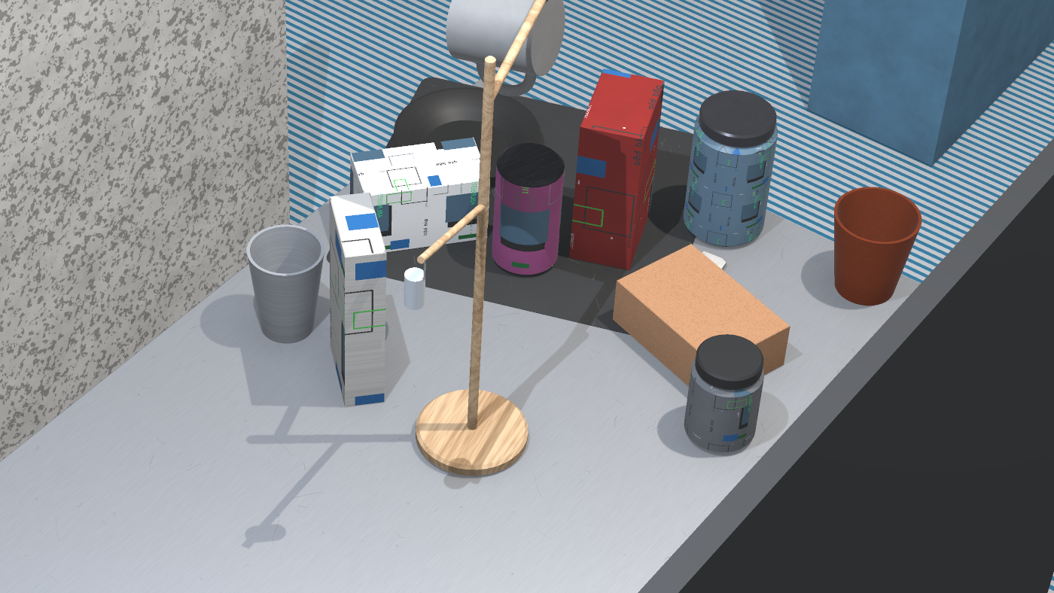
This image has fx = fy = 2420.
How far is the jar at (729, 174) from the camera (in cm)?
245.1
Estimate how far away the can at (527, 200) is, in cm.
243.8
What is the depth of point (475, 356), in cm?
215.9
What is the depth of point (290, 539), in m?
2.132
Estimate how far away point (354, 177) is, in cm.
240.2
